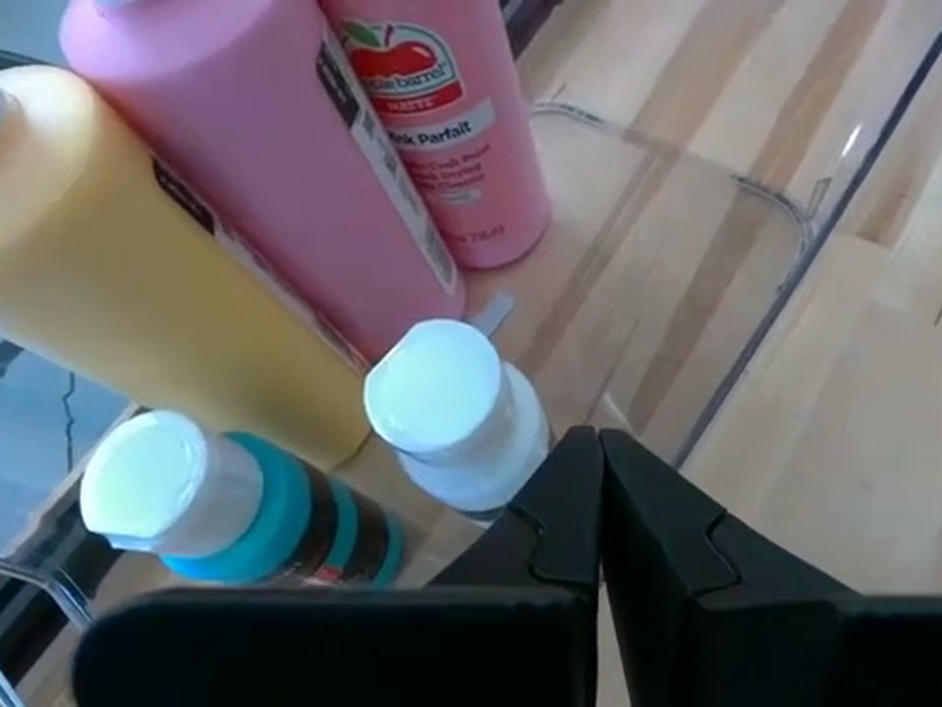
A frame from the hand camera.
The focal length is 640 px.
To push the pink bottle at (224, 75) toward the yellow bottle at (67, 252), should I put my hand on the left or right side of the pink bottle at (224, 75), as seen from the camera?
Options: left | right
right
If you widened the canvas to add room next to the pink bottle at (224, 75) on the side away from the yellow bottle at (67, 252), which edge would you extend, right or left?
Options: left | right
right
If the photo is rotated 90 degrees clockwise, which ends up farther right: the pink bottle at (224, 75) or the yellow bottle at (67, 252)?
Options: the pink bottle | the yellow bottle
the pink bottle
